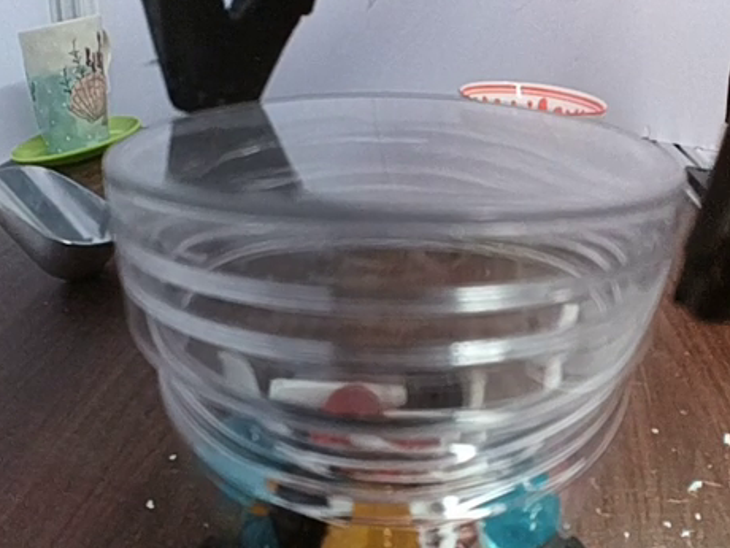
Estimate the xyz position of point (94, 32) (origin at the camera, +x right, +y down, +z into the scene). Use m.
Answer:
(-0.278, -0.247, 0.462)

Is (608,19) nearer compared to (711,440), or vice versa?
(711,440)

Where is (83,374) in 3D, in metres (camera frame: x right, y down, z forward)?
(-0.126, 0.043, 0.213)

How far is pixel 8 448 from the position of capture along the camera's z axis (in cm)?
17.2

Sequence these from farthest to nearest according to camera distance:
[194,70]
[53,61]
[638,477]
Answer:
[53,61] > [638,477] > [194,70]

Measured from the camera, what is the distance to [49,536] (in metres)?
0.141

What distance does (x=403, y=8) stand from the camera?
20.86 inches

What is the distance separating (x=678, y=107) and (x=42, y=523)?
659 mm

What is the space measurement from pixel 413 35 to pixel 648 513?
20.52 inches

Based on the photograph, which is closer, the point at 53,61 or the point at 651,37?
the point at 53,61

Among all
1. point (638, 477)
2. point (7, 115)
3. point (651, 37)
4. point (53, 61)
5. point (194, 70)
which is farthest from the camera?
point (7, 115)

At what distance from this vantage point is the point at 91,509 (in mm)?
153

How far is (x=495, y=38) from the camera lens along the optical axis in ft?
1.726

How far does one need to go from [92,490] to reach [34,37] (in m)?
0.468

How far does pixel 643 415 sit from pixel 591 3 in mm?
474

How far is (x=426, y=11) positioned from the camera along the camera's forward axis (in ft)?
1.727

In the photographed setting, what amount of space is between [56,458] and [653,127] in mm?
625

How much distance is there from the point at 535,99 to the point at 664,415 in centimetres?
30.8

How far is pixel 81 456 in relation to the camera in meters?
0.173

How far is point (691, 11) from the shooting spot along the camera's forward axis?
463 mm

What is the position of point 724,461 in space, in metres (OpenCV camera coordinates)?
(0.136, 0.070, 0.162)

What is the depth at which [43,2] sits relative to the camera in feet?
1.813
